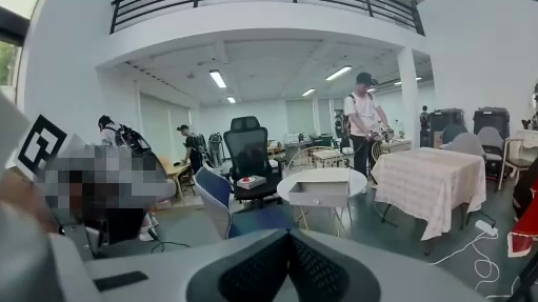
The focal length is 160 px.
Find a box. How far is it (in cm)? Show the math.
Location: (318, 186)
Edges: (292, 187), (349, 187)
Span in pixels = 349 - 292 = 57 px
Actual span ≈ 25.2 cm
Depth = focal length · actual span / span in pixels = 160 · 25.2 / 57 = 70.7 cm
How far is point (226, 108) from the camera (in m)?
5.654
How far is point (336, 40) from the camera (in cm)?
241.9
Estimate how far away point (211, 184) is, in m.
0.881
